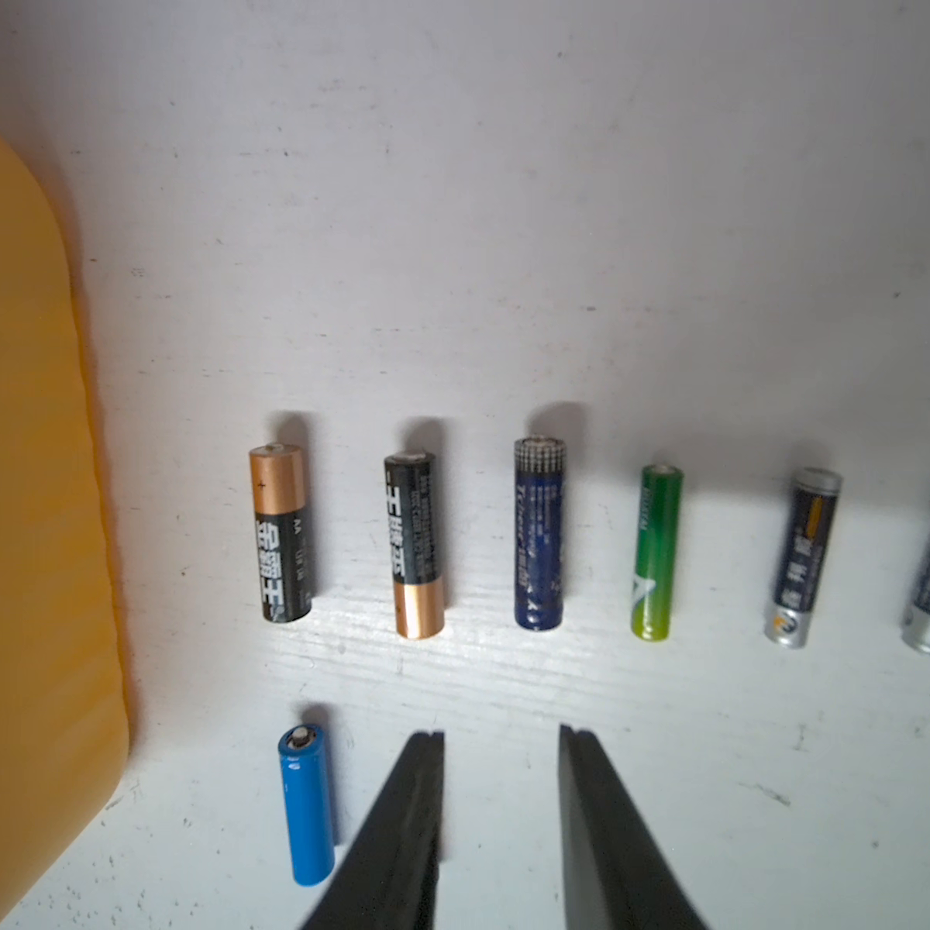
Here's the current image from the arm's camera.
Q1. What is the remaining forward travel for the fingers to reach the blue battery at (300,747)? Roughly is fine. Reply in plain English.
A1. It's 0.05 m.

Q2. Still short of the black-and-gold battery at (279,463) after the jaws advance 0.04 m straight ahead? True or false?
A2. True

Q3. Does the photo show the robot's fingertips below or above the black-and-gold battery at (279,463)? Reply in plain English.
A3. In the photo, the robot's fingertips are below the black-and-gold battery at (279,463).

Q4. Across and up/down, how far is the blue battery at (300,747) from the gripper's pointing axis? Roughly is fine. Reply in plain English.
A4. Go 0.06 m left and 0.06 m down.

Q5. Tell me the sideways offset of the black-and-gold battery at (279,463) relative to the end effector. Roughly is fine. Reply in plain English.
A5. Estimate: 0.06 m left.

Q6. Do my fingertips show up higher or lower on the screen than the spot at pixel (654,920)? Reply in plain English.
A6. The fingertips are higher in the frame.

